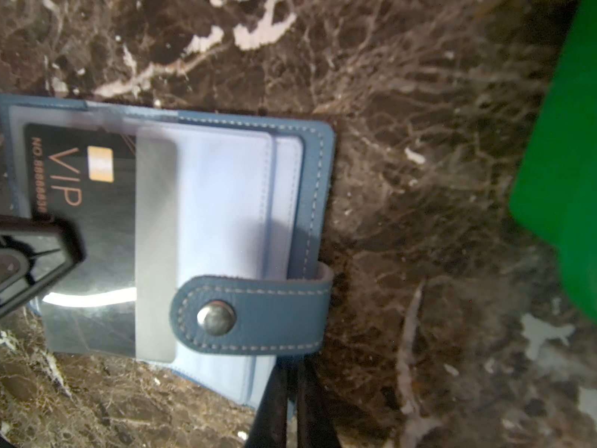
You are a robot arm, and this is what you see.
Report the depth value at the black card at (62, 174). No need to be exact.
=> 9 cm
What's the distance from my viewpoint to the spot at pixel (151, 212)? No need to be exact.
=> 9 cm
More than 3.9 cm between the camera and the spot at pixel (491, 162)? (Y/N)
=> Y
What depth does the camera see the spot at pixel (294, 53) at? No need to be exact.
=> 8 cm
